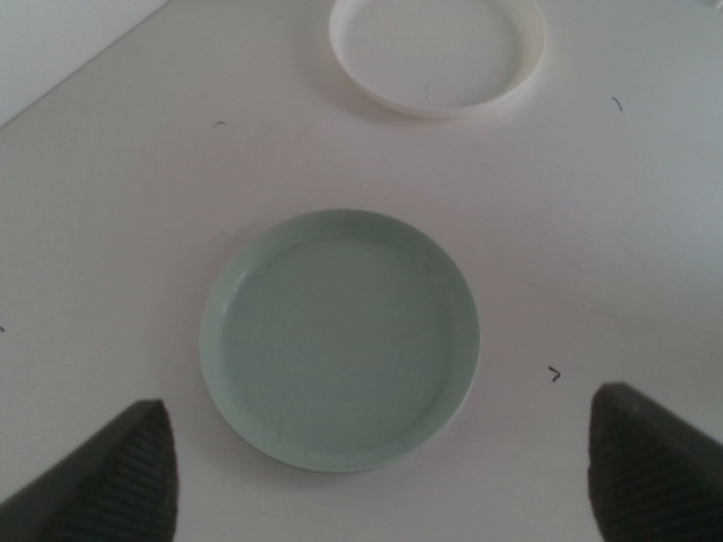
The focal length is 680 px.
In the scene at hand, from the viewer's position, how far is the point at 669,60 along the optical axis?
0.62 meters

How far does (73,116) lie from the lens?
0.60 meters

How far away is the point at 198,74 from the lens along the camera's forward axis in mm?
628

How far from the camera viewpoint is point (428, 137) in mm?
581

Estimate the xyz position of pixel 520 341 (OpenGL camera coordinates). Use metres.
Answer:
(0.112, -0.049, -0.479)

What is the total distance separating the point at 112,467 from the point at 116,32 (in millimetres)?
591

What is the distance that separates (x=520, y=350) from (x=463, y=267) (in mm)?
77

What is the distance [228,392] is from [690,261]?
0.35m

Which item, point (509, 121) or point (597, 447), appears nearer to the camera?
point (597, 447)

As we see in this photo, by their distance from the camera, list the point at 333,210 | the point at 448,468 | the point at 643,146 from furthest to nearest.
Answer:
the point at 643,146 → the point at 333,210 → the point at 448,468

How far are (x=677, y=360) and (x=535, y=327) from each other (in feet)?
0.32

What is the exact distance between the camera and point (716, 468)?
0.09 meters

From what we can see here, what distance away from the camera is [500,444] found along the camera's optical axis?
1.446 feet

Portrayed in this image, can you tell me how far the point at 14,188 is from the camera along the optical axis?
0.56m

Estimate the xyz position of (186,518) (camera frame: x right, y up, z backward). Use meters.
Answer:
(-0.108, -0.153, -0.424)

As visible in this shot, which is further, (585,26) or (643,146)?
(585,26)

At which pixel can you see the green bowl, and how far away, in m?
(380, 467), 0.436 m

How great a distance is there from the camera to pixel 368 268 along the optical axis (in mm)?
512
